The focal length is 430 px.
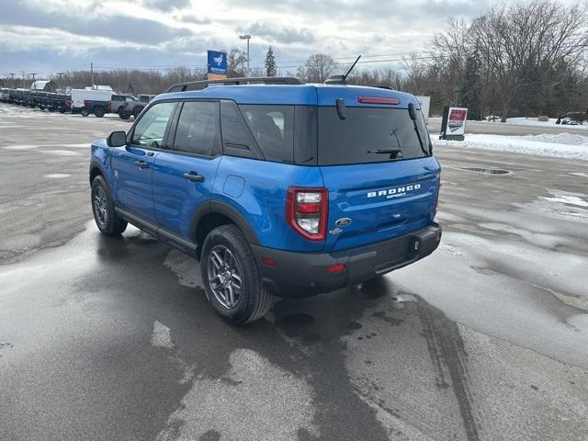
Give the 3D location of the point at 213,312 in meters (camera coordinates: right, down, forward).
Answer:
(-0.72, 0.83, 3.91)

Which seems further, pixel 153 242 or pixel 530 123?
pixel 530 123

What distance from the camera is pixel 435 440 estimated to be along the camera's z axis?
2459 mm

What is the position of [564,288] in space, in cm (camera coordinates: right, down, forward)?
(291, 74, 468)

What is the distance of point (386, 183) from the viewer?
3391 millimetres

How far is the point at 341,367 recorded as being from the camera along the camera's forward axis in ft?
10.3

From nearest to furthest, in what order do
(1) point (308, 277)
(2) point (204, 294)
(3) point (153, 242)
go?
(1) point (308, 277) < (2) point (204, 294) < (3) point (153, 242)

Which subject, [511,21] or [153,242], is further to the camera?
[511,21]

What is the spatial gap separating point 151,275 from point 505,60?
6789 cm

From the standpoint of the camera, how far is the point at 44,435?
8.02 ft

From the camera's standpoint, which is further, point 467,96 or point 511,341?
point 467,96

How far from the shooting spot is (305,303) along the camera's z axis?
412 centimetres

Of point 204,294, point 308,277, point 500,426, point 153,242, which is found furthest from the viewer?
point 153,242

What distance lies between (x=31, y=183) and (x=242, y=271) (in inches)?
314

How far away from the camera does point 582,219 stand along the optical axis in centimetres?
782

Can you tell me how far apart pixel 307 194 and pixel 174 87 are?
9.26ft

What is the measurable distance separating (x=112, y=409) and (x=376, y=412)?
5.29 feet

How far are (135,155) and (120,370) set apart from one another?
251cm

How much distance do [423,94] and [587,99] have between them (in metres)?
23.3

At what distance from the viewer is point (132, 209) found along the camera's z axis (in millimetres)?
5000

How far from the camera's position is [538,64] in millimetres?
59281

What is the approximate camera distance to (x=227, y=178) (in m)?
3.45

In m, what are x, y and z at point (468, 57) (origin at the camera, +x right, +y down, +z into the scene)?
(23.55, -22.06, 58.81)
